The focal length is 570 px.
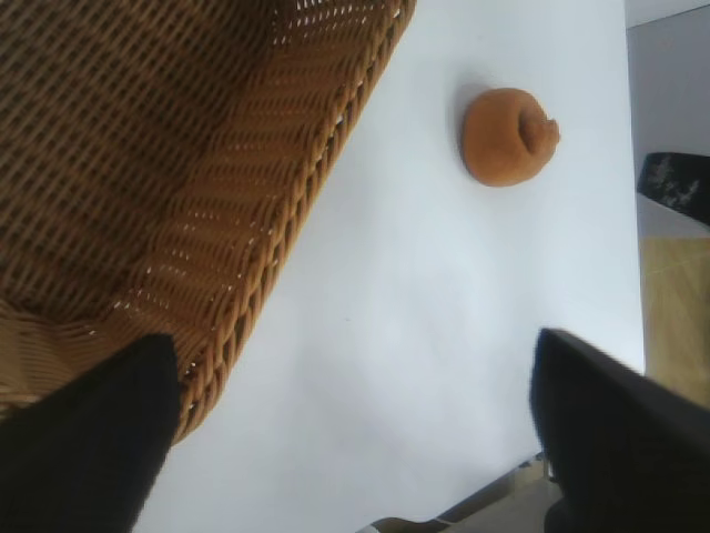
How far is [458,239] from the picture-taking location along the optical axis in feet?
1.505

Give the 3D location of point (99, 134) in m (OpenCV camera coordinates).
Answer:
(-0.126, -0.056, 0.276)

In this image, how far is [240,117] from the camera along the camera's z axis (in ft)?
1.009

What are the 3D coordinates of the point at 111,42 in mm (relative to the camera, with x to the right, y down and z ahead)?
(-121, -101, 278)

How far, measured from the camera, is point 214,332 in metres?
0.234

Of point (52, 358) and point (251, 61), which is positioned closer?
point (52, 358)

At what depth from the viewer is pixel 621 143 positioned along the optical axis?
62.5 centimetres

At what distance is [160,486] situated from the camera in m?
0.309

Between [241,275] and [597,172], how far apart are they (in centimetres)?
46.6

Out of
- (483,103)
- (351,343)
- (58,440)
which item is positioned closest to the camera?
(58,440)

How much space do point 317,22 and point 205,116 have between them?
0.078 m

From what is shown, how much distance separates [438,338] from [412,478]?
4.18 inches

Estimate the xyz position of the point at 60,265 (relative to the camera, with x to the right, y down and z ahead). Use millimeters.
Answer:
(-138, 7, 264)

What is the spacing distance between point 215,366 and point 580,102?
18.74 inches

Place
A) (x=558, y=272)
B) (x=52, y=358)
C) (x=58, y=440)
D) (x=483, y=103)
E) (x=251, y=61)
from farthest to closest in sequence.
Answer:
(x=558, y=272) → (x=483, y=103) → (x=251, y=61) → (x=52, y=358) → (x=58, y=440)

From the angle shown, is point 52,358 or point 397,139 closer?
point 52,358

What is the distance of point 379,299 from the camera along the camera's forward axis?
407mm

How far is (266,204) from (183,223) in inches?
2.17

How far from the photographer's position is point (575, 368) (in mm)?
104

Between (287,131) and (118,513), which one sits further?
(287,131)

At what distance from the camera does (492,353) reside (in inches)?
19.35

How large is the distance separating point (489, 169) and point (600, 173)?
0.716ft

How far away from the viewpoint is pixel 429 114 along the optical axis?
0.430 metres
